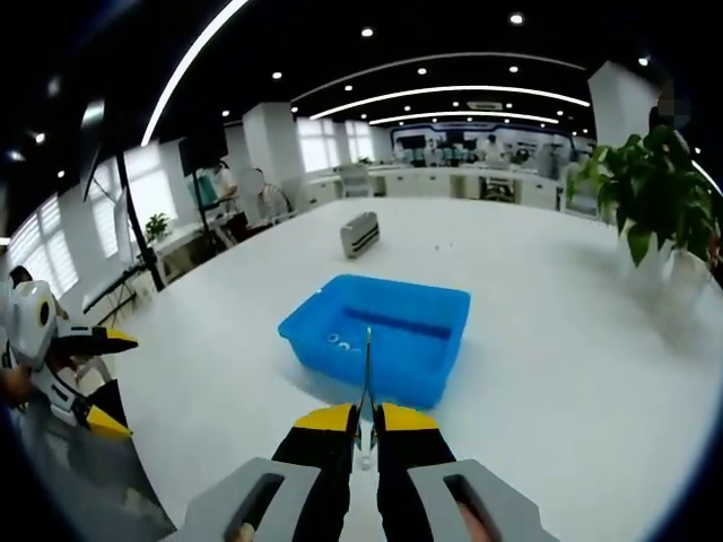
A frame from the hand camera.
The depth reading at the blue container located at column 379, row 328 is 11.3 inches.
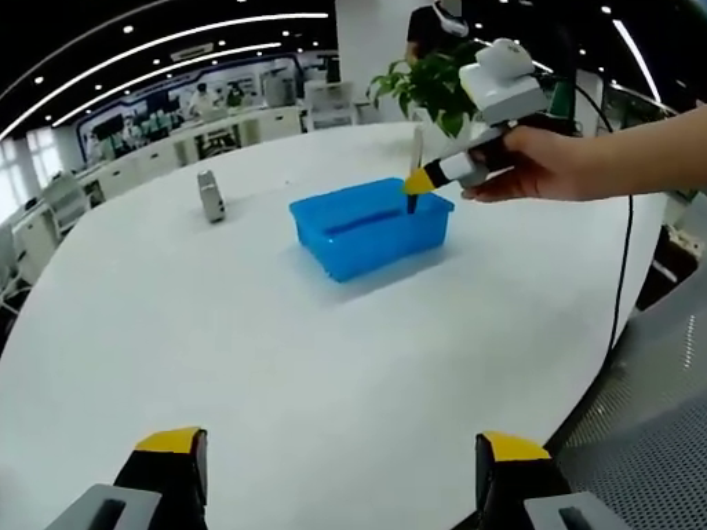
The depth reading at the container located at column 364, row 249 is 11.6 inches.
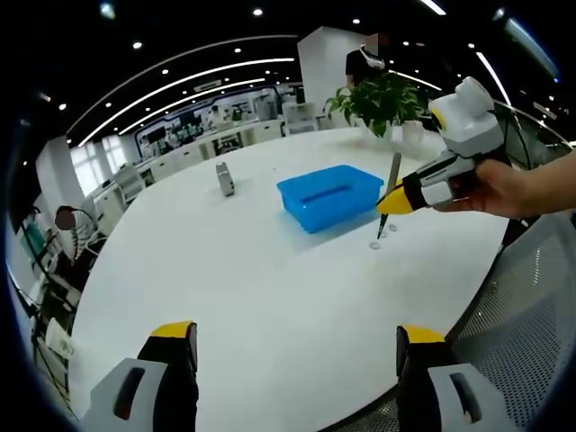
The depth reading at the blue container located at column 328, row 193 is 15.6 inches.
